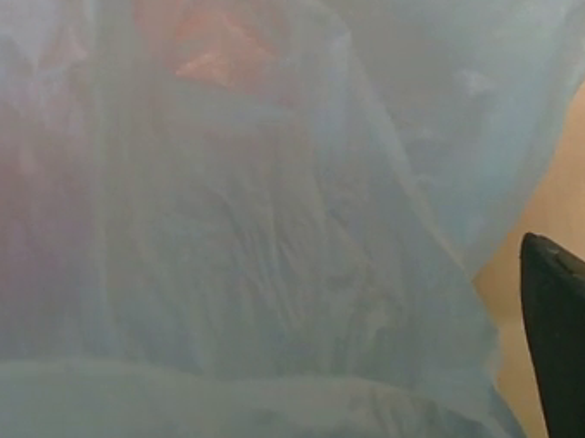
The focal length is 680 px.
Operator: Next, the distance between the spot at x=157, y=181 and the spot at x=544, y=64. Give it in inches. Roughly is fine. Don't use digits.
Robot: Five inches.
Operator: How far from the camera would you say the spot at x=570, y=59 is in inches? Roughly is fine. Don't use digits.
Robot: Eight inches.
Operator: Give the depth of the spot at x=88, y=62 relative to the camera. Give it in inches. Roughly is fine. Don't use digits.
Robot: Eight inches.
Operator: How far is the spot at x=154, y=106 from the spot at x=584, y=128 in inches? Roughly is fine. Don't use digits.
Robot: Five inches.
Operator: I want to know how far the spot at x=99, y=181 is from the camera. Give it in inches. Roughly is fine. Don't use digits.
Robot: Seven inches.
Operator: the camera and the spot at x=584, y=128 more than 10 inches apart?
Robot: No.
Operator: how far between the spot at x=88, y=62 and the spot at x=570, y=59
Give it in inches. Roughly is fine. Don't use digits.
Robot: Six inches.
